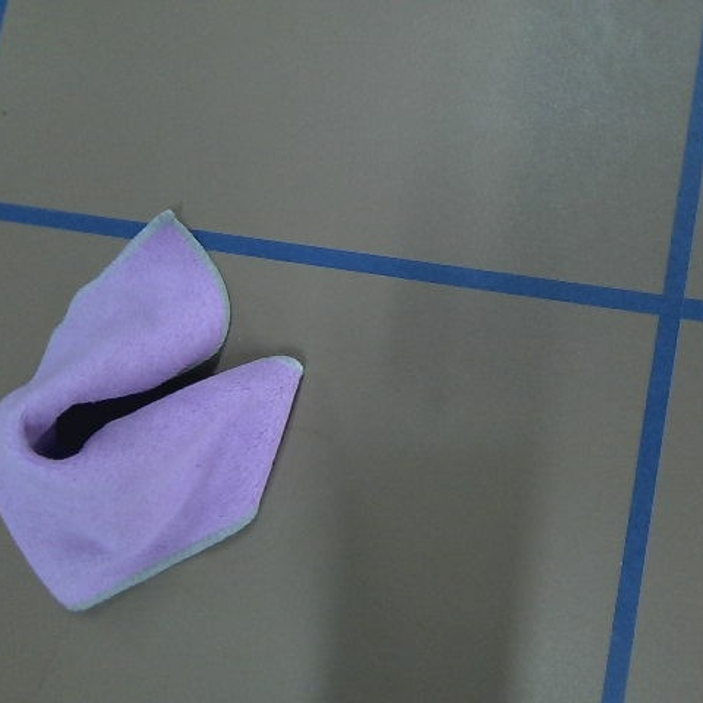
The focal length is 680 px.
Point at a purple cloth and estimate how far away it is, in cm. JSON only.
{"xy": [167, 479], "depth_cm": 30.6}
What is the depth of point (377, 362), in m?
0.340
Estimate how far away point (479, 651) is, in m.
0.319
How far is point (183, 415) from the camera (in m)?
0.301
